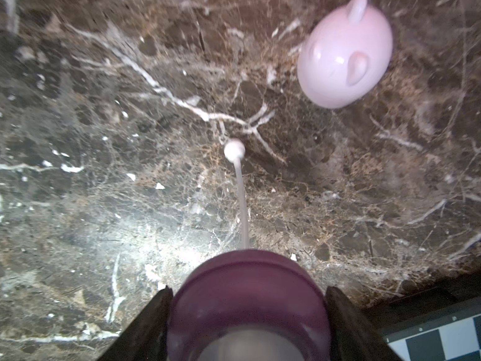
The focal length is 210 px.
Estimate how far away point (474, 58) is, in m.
0.19
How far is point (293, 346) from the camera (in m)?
0.07
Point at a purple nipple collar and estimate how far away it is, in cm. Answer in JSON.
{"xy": [248, 276], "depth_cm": 7.4}
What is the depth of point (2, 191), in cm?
20.2
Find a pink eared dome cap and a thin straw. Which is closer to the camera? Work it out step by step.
Pink eared dome cap: at (345, 53), depth ≈ 14.7 cm
Thin straw: at (242, 207), depth ≈ 20.7 cm
Compare the depths: 14.7 < 20.7
Answer: pink eared dome cap
